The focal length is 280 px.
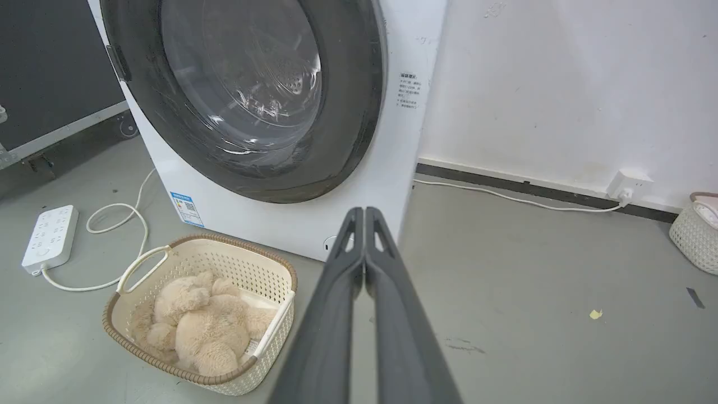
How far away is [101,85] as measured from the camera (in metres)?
1.01

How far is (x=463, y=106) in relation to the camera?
0.88 metres

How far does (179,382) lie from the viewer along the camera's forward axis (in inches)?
19.50

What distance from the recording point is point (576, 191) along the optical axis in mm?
918

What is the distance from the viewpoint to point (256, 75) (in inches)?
19.14

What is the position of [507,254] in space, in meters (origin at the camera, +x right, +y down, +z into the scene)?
(0.429, 0.158, 0.772)

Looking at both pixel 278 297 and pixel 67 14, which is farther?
pixel 67 14

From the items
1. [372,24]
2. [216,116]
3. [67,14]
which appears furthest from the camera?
[67,14]

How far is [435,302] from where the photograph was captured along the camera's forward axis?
65.1cm

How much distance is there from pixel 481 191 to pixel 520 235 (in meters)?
0.22

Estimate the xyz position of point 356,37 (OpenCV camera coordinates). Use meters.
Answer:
(-0.001, -0.198, 0.334)

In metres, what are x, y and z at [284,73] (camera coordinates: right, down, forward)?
(-0.124, -0.215, 0.466)

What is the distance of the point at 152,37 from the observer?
1.474 ft

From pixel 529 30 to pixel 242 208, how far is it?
0.87m

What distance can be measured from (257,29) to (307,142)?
0.20 m

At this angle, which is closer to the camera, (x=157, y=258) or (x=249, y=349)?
(x=249, y=349)

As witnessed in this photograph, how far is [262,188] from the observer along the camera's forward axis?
1.731 ft

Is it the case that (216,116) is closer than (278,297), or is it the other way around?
(216,116)

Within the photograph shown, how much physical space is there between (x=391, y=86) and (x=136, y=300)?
1.933 ft

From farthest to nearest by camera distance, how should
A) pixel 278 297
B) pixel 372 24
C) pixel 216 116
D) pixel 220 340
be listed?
pixel 278 297 → pixel 216 116 → pixel 220 340 → pixel 372 24

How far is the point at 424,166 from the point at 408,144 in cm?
63.4

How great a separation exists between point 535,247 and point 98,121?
1.62m

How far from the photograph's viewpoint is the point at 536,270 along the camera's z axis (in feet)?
2.40
